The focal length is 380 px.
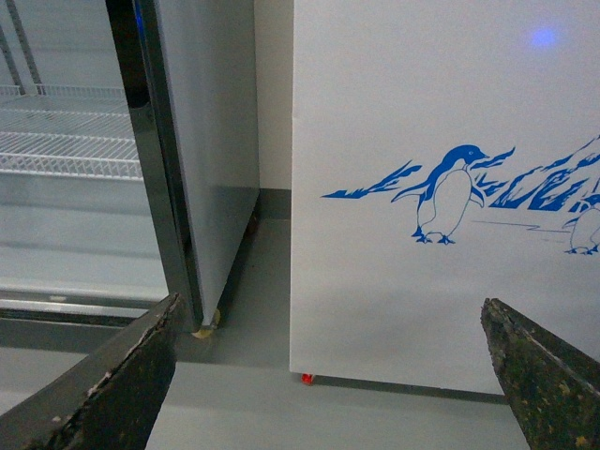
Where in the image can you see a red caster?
[307,378]

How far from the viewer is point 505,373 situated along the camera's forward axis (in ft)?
0.291

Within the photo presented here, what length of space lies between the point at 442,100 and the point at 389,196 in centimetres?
10.5

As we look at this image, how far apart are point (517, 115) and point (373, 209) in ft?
0.513

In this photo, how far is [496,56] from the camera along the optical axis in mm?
315

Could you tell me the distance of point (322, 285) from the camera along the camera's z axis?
469 mm

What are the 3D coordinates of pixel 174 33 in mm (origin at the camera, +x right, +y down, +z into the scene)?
(-139, -219, 413)

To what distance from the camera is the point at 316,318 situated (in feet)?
1.669

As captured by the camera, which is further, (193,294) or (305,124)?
(193,294)

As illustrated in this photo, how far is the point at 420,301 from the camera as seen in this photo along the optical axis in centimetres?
45.3

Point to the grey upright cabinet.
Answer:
[211,141]

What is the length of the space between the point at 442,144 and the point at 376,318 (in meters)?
0.237

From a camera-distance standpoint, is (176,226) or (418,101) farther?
(176,226)

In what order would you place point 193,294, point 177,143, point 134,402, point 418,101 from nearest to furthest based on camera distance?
point 134,402 < point 418,101 < point 177,143 < point 193,294

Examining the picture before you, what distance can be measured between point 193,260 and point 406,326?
0.310 meters

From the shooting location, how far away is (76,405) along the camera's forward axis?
6.2cm

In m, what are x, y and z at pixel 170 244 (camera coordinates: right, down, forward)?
(-0.175, 0.019, 0.506)

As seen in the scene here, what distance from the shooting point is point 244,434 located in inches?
23.60

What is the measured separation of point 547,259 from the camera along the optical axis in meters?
0.411
